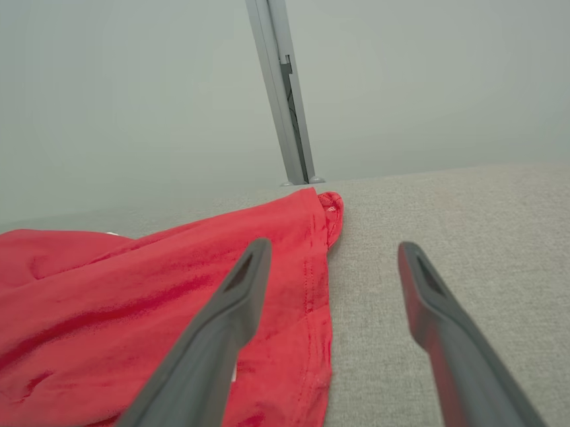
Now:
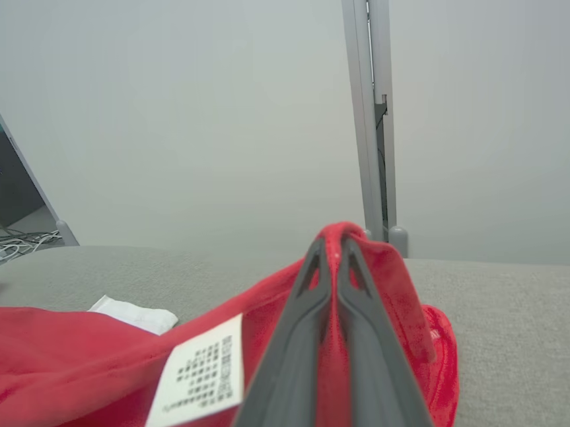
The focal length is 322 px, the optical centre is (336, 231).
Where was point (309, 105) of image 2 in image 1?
[220, 69]
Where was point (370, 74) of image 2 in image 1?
[272, 37]
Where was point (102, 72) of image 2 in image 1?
[0, 52]
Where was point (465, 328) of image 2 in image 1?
[355, 205]
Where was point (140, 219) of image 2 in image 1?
[59, 205]
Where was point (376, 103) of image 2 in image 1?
[281, 63]
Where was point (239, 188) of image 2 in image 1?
[162, 157]
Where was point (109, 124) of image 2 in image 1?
[14, 105]
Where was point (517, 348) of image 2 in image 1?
[389, 208]
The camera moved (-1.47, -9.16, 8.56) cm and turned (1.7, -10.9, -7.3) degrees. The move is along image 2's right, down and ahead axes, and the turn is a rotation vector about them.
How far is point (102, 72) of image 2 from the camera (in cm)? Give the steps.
Match in image 1: (0, 52)
Lens distortion: too large to triangulate
Estimated depth ~ 66.7 cm
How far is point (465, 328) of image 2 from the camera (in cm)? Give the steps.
Match in image 1: (355, 205)
Lens distortion: small
Without the rotation = (355, 205) rotated by (-1.7, 10.9, 7.3) degrees = (420, 221)
Disparity in y = 221 - 328 = -107 px
Pixels from centre = 221 - 231 = -10 px
Depth = (focal length * move down - pixels from centre * move ahead) / disparity = (322 * (-9.16) - (-10) * 8.56) / (-107) = (-2949.52 - (-85.6)) / (-107) = -2863.92 / (-107) = 26.8 cm
